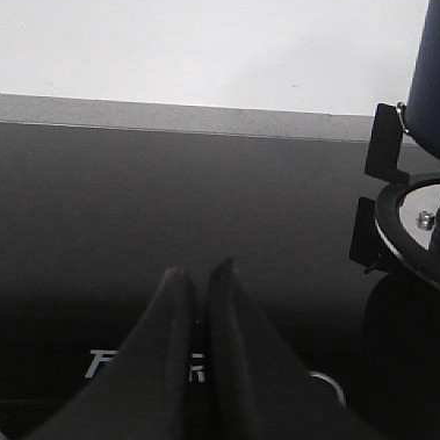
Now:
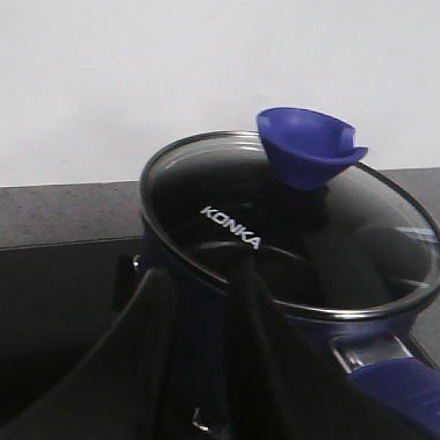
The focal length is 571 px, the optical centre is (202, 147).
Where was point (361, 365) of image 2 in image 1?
out of view
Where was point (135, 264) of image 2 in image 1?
[398, 110]
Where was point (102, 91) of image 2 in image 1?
[340, 9]
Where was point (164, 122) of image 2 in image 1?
[401, 49]
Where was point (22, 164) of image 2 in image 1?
[256, 85]
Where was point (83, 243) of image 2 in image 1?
[318, 145]
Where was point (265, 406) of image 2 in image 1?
on the gripper
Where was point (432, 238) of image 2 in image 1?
out of view
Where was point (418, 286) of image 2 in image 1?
out of view
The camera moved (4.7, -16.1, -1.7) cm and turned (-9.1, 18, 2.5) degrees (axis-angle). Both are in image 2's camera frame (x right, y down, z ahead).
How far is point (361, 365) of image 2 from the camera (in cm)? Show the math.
Match in image 1: out of view, so can't triangulate
Estimated depth ≈ 24.6 cm
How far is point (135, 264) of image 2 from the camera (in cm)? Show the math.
Match in image 1: (398, 110)
Lens distortion: small
Corrected for the turn = (398, 110) rotated by (9.1, -18, -2.5) degrees = (210, 17)
Parallax in y = 17 - 264 = -247 px
Pixels from centre = 17 - 147 = -130 px
Depth = (focal length × move down - pixels from centre × move ahead) / parallax = (571 × (-16.1) - (-130) × (-1.7)) / (-247) = (-9193.1 - 221) / (-247) = -9414.1 / (-247) = 38.1 cm
